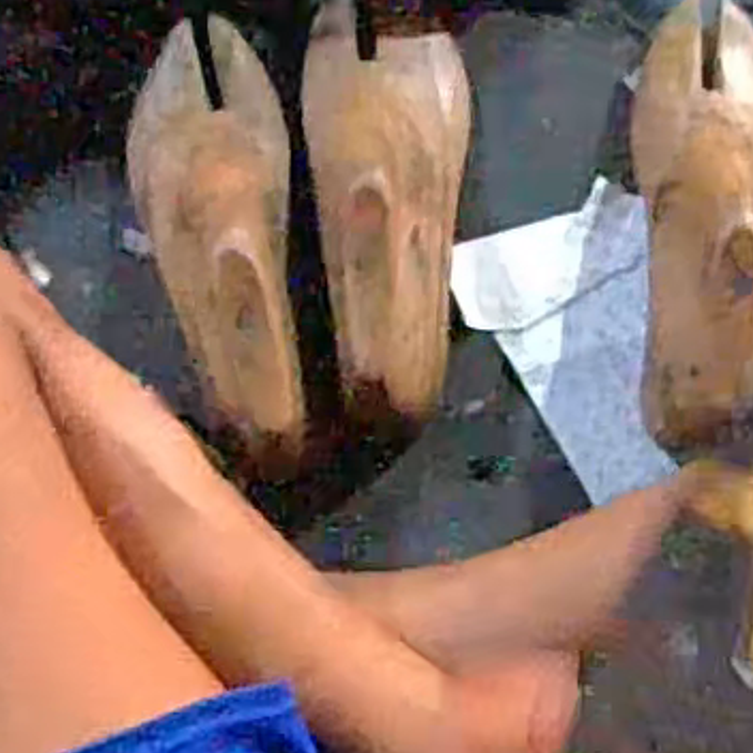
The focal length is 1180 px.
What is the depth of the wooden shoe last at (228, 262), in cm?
58.1
